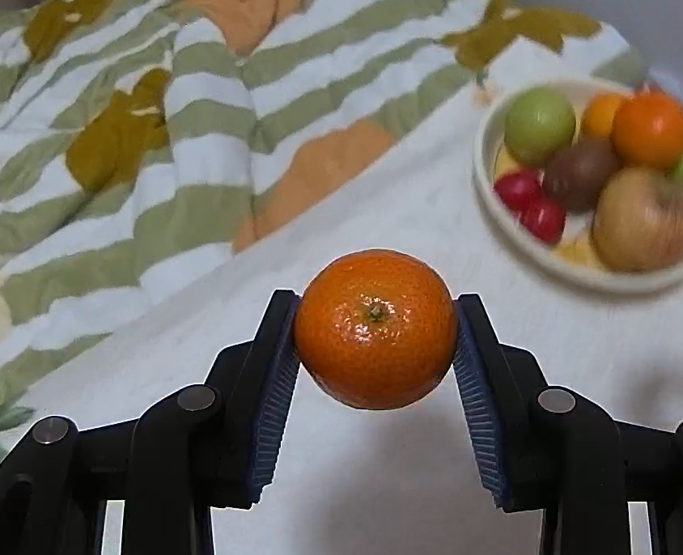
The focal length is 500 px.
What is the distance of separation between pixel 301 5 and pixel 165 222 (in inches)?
20.48

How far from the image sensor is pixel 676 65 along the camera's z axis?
69.3cm

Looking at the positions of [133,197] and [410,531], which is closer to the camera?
[410,531]

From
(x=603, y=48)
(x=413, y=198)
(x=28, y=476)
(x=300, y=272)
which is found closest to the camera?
(x=28, y=476)

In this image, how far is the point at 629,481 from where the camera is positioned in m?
0.067

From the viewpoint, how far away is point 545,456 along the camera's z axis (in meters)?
0.073

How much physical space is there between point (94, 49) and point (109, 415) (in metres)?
0.740

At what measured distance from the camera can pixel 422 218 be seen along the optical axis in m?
0.344

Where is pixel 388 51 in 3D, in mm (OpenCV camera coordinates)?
(68, -340, 696)

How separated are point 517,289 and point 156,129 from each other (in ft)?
1.647

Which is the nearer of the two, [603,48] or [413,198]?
[413,198]

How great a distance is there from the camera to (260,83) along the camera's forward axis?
2.315 feet

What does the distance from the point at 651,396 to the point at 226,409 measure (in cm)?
28.7

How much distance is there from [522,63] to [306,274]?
285 millimetres

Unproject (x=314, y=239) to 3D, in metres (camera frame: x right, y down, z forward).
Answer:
(-0.019, -0.026, 0.342)

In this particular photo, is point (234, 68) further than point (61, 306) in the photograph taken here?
Yes

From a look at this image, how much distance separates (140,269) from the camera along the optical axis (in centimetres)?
49.9

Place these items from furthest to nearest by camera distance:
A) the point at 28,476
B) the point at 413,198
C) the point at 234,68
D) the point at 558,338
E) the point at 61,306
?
the point at 234,68
the point at 61,306
the point at 413,198
the point at 558,338
the point at 28,476

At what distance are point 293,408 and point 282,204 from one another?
1.020 ft

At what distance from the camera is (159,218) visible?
19.85 inches

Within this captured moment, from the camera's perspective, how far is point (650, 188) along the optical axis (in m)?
0.263

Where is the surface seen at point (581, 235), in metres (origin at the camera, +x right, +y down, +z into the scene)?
(0.168, -0.025, 0.322)

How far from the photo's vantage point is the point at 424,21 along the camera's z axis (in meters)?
0.738
